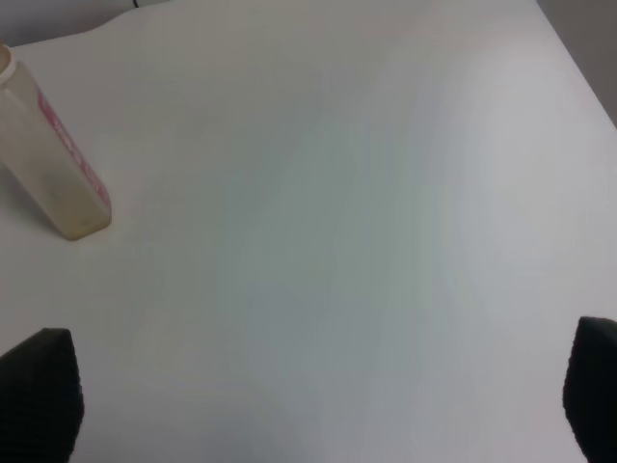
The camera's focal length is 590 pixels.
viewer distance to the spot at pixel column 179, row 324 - 38.2 cm.
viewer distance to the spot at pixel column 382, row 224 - 41.7 cm.
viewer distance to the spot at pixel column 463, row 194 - 42.6 cm.
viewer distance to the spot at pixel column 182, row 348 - 37.1 cm.
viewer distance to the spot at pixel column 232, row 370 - 35.8 cm.
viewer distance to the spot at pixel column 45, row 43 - 59.5 cm.
